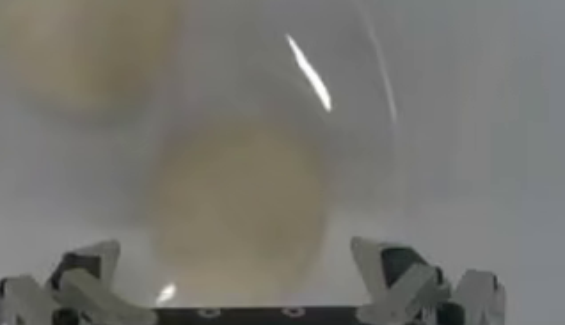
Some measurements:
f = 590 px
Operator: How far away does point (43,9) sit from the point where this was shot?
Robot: Looking through the camera, point (43,9) is about 8.6 inches away.
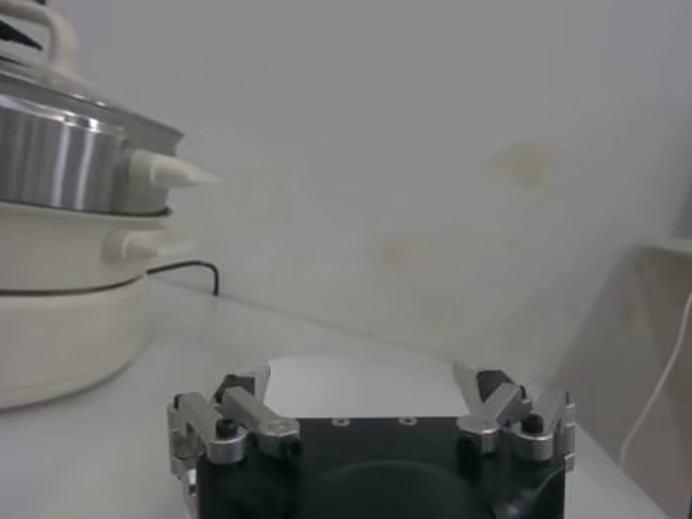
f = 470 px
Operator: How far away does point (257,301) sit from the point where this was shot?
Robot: Looking through the camera, point (257,301) is about 28.9 inches away.
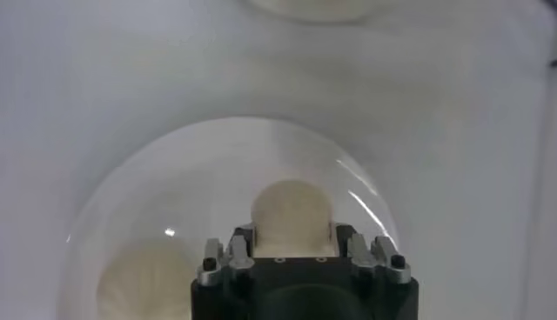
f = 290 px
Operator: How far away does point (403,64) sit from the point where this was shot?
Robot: Looking through the camera, point (403,64) is about 13.2 inches away.
